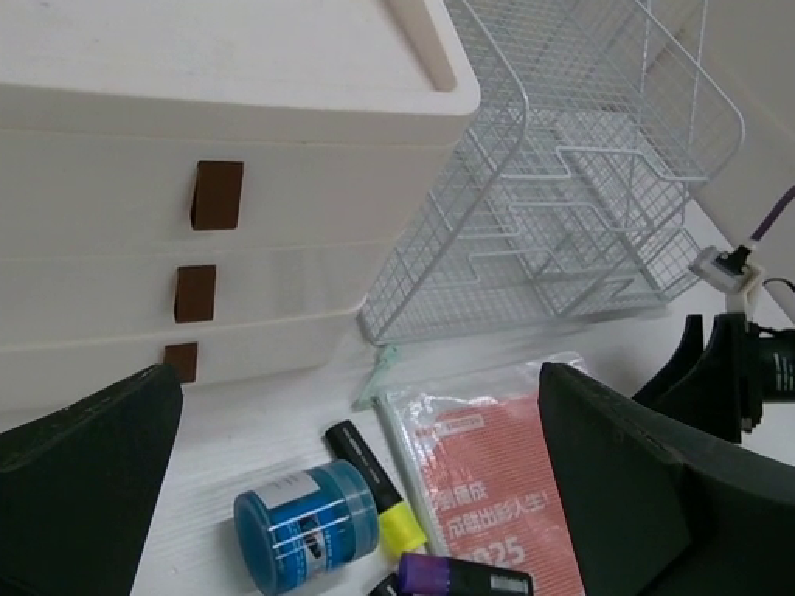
[request] Starting at the middle of the photo, does the path to the top brown handle located at (221, 177) head towards or away from the right border?
1) towards 2) away from
[reply] 2
[request] Is the pixel column number of the top brown handle located at (221, 177) higher than that of the image's centre column?
1) yes 2) no
[reply] 2
[request] Sorting items by how far they are from the camera, farthest first, does the purple highlighter located at (452, 579) come after the top brown handle located at (221, 177)?
1) yes 2) no
[reply] 2
